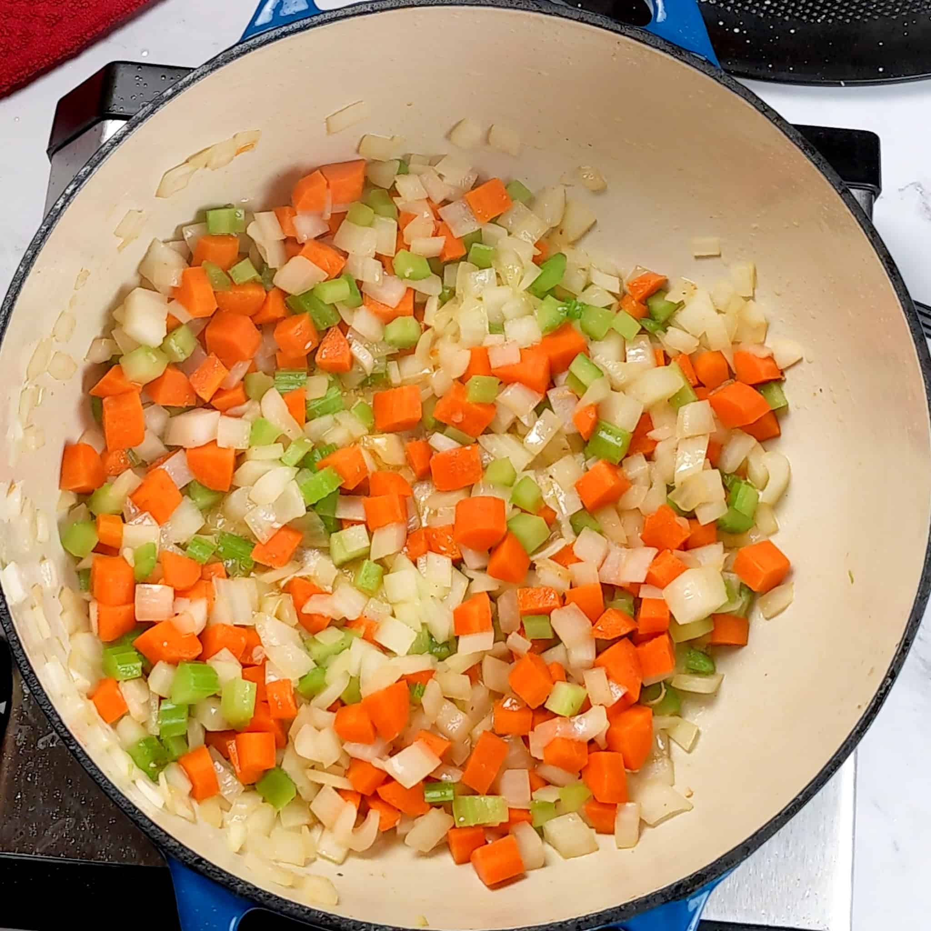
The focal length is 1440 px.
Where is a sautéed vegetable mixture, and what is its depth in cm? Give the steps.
Location: (418, 521)
Opposite edges: (111, 723), (753, 287)
Apparent size = sqrt((753 - 111)^2 + (723 - 287)^2) = 776 px
Actual size: about 26.3 cm
Depth = focal length * actual size / apparent size = 1440 * 26.3 / 776 = 48.8 cm
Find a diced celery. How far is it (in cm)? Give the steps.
Location: (478, 810)
Opposite edges: (452, 811), (507, 809)
Apparent size = sqrt((507 - 452)^2 + (811 - 809)^2) = 55 px
Actual size: about 1.7 cm
Depth = focal length * actual size / apparent size = 1440 * 1.7 / 55 = 44.5 cm
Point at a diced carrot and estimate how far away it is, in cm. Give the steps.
Location: (167, 643)
Opposite edges: (133, 641), (200, 648)
Apparent size = sqrt((200 - 133)^2 + (648 - 641)^2) = 67 px
Actual size: about 2.2 cm
Depth = focal length * actual size / apparent size = 1440 * 2.2 / 67 = 47.3 cm
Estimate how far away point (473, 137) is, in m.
0.50
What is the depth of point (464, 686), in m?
0.48
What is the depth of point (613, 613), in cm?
48.1
